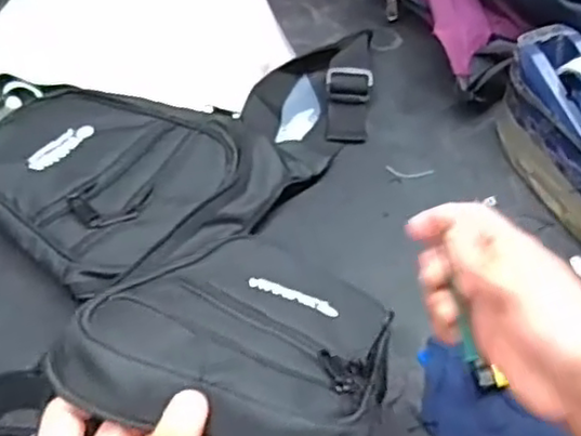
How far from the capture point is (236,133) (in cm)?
64.1

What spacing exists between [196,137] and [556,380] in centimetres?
40.0

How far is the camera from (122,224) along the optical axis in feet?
1.98

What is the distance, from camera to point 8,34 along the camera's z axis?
80.9 cm

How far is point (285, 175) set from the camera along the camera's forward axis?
0.63m

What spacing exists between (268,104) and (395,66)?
0.15 m

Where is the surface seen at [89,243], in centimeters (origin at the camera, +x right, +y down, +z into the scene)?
(-15.3, 1.9, 59.1)

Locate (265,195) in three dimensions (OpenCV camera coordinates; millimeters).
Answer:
(-18, -20, 613)

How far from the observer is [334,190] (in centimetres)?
64.7

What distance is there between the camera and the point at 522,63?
23.07 inches

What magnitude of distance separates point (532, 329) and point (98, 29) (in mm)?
643

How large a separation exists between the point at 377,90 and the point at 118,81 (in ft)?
0.87

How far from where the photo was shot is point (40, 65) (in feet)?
2.56

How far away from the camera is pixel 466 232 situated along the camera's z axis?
14.34 inches

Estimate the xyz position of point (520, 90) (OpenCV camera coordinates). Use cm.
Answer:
(20.1, -11.1, 59.6)

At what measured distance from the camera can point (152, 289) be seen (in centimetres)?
42.9
